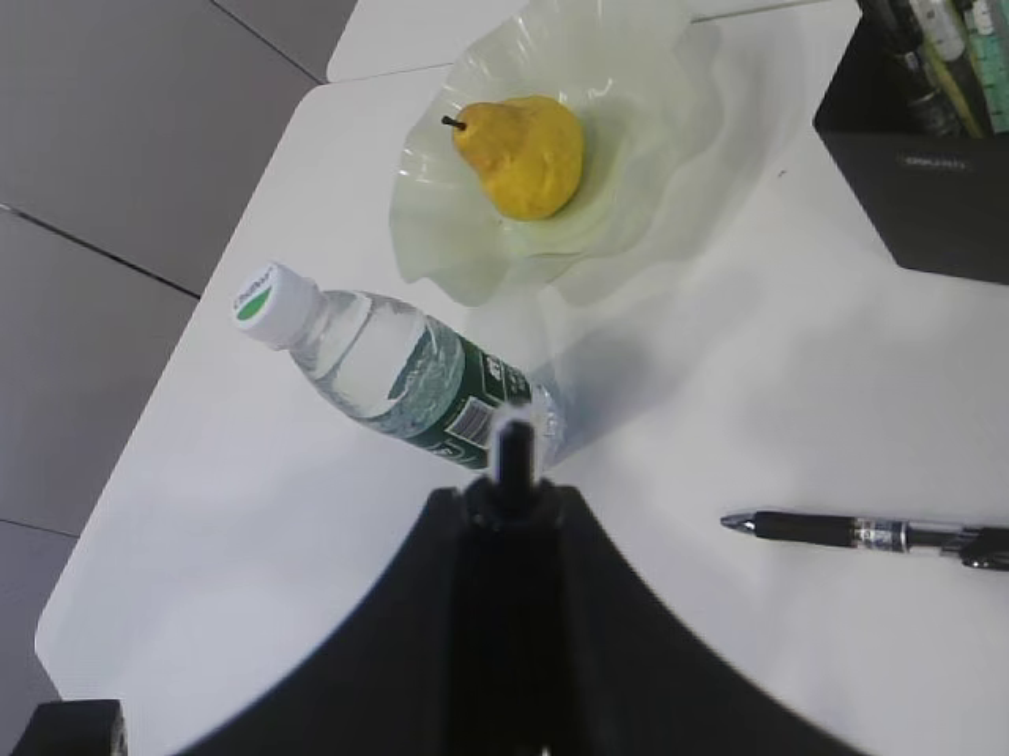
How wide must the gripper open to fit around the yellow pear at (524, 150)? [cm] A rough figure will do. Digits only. 7
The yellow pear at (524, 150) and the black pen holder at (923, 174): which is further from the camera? yellow pear
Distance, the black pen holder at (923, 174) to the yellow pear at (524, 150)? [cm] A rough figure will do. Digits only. 23
